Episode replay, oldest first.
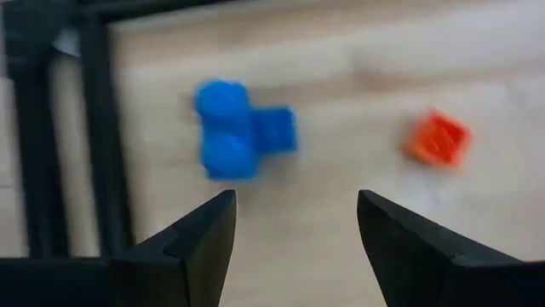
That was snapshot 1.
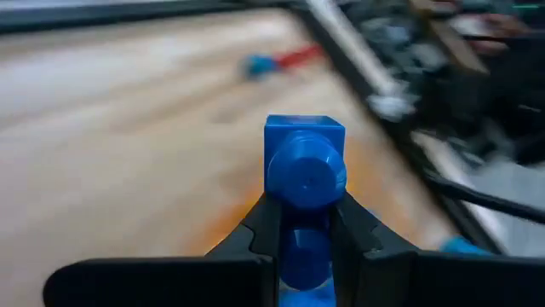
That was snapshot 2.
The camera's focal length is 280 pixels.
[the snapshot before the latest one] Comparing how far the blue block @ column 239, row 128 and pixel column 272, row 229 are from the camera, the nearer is the blue block @ column 239, row 128.
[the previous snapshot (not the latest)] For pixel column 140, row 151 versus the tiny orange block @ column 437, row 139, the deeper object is pixel column 140, row 151.
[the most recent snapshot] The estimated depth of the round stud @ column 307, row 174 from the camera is 8.9 centimetres.
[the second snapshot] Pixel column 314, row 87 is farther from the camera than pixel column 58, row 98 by 24.9 centimetres.
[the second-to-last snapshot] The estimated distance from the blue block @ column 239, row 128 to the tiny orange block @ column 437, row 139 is 13.9 centimetres.
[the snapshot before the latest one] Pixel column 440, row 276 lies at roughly 6.2 centimetres from the camera.
